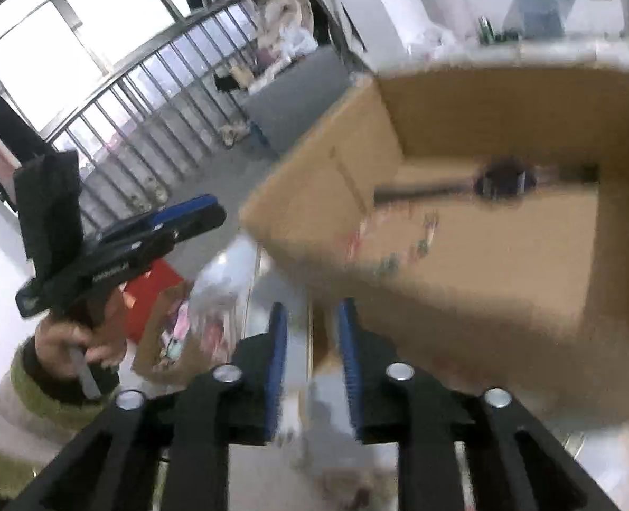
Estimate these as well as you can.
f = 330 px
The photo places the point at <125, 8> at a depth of 1.69 m.
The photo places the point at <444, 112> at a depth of 0.28 m.
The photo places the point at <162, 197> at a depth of 2.33 m.
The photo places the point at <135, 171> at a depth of 2.15 m.
